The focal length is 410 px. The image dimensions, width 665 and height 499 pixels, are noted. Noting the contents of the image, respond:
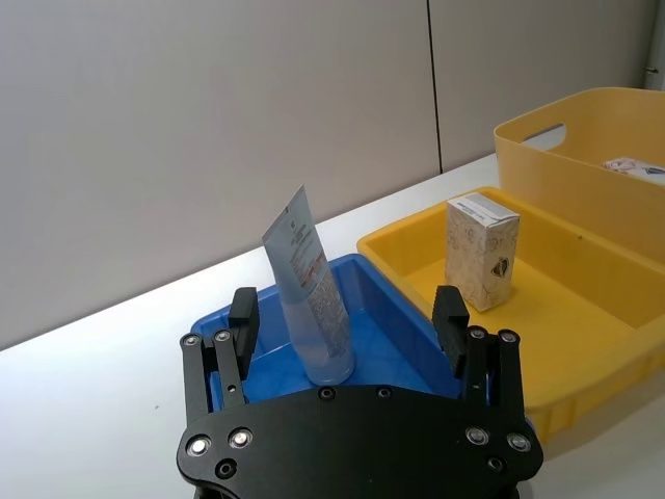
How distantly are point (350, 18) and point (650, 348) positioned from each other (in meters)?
0.441

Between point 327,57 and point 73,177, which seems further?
point 327,57

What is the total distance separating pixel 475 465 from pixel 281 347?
31.0 centimetres

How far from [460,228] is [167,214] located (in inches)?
13.31

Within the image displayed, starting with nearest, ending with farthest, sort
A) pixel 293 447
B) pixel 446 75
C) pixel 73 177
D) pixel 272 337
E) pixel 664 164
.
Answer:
pixel 293 447
pixel 272 337
pixel 73 177
pixel 664 164
pixel 446 75

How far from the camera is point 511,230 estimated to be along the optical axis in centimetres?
34.2

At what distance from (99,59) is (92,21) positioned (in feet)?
0.108

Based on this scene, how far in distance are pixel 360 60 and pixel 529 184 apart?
0.252 meters

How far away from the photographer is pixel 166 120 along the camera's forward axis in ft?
1.457

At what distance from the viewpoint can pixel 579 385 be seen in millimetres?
240

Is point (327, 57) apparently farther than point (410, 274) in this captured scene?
Yes

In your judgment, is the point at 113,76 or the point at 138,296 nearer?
the point at 113,76

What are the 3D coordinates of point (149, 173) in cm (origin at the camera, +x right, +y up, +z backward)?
(-20.6, 8.7, -46.1)

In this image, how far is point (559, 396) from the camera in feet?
0.775

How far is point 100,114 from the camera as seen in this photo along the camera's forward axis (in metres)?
0.415

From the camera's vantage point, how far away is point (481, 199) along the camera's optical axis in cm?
36.7

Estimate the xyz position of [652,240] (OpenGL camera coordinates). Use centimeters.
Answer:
(26.9, 0.8, -33.9)

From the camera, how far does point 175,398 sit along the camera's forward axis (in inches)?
14.72

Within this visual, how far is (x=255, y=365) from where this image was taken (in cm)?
38.7

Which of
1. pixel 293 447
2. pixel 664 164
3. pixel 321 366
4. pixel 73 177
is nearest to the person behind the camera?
pixel 293 447

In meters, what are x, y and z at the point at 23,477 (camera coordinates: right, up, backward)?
(-0.251, -0.186, -0.331)

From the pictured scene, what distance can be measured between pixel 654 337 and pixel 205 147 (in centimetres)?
44.9

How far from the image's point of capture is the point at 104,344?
44.8 cm
